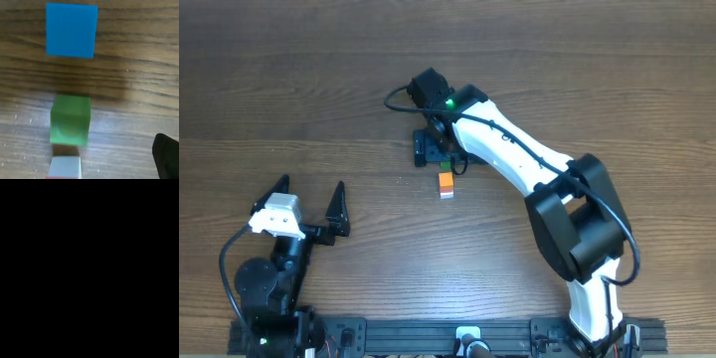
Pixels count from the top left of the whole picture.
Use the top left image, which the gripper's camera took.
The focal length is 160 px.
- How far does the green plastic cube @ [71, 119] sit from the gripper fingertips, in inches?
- ~0.5 inches
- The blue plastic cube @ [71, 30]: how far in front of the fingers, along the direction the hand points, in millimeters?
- ~17 millimeters
